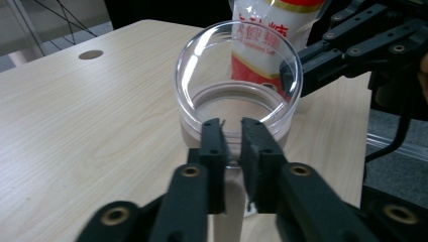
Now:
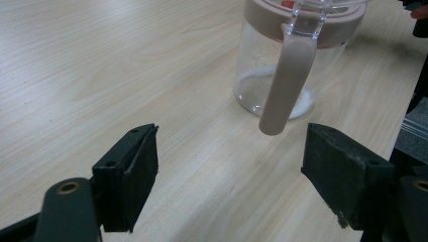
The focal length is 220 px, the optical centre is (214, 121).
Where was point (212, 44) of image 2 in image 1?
[168, 132]
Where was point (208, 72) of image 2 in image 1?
[165, 168]
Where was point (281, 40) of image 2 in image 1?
hidden
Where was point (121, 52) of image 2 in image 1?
[74, 159]
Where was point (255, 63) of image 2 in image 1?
hidden
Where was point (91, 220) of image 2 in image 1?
on the gripper
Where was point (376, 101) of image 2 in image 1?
[332, 172]
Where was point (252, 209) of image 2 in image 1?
out of view
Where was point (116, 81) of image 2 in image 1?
[67, 198]
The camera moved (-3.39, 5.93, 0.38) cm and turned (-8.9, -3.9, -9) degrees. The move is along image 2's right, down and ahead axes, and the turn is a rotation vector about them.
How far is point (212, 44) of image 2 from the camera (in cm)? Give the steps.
Same point in image 1: (168, 132)
Lens distortion: small
With the camera's turn undone = (168, 132) rotated by (8.9, 3.9, 9) degrees = (185, 92)
Parallax in y = 92 − 44 = 48 px
Pixels from centre = 92 − 121 = -29 px
Depth = (focal length × move down − pixels from centre × move ahead) / parallax = (220 × 5.93 − (-29) × 0.38) / 48 = (1304.6 − (-11.02)) / 48 = 1315.62 / 48 = 27.4 cm
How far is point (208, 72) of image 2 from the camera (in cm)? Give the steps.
Same point in image 1: (165, 168)
Lens distortion: small
With the camera's turn undone = (165, 168) rotated by (8.9, 3.9, 9) degrees = (177, 126)
Parallax in y = 126 − 72 = 54 px
Pixels from centre = 126 − 121 = 5 px
Depth = (focal length × move down − pixels from centre × move ahead) / parallax = (220 × 5.93 − 5 × 0.38) / 54 = (1304.6 − 1.9) / 54 = 1302.7 / 54 = 24.1 cm
